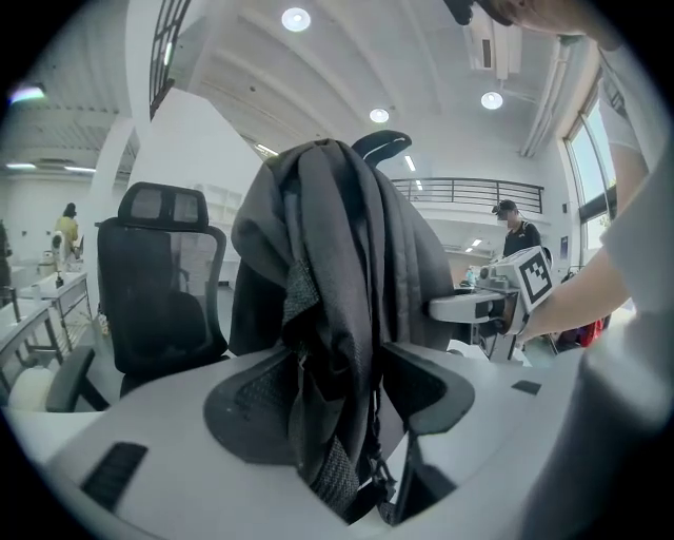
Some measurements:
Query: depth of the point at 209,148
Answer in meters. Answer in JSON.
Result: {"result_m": 1.940}
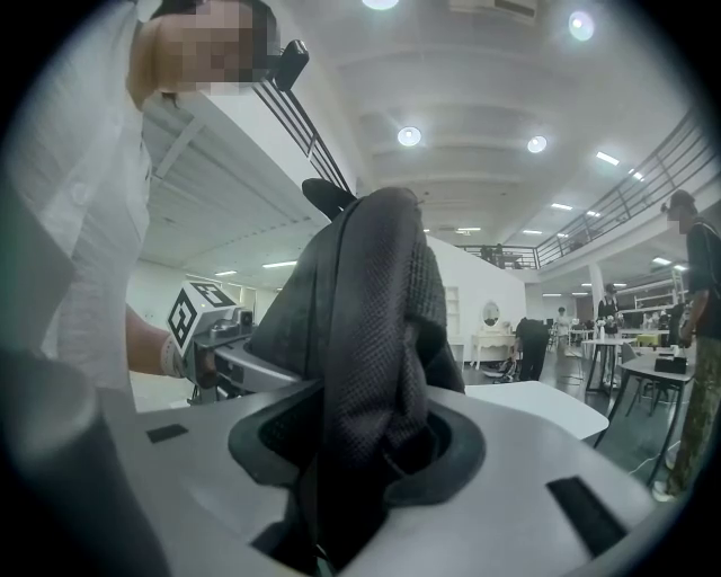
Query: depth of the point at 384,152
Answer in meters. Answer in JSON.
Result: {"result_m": 4.347}
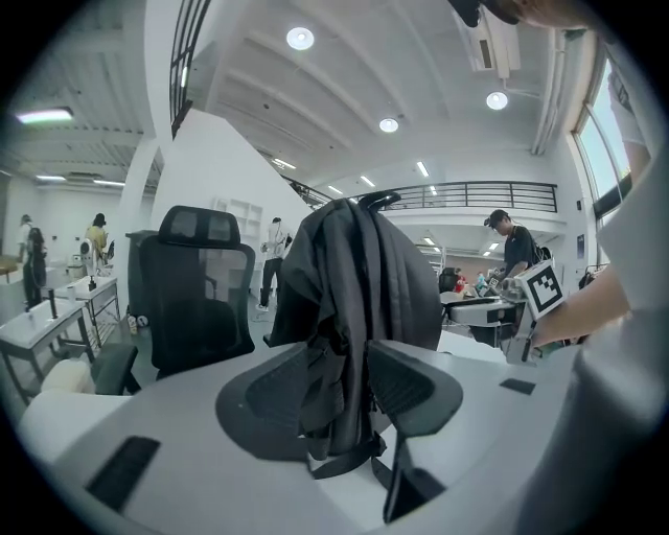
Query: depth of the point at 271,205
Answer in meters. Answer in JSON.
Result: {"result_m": 3.248}
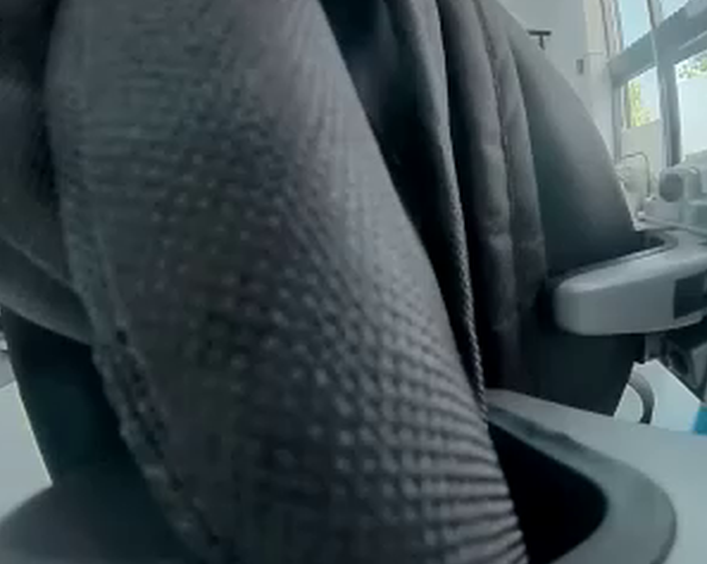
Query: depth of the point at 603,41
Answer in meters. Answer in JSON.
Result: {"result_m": 2.855}
